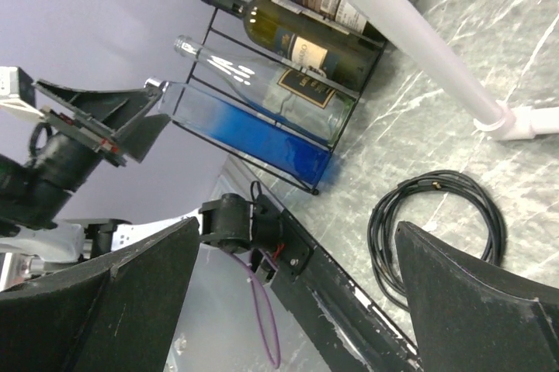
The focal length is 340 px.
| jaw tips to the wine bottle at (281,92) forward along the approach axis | 35.6 centimetres. |
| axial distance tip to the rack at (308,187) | 28.7 centimetres. |
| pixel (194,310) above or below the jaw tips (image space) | Below. |
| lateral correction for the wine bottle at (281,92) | Left. |
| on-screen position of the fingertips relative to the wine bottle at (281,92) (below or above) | Below. |
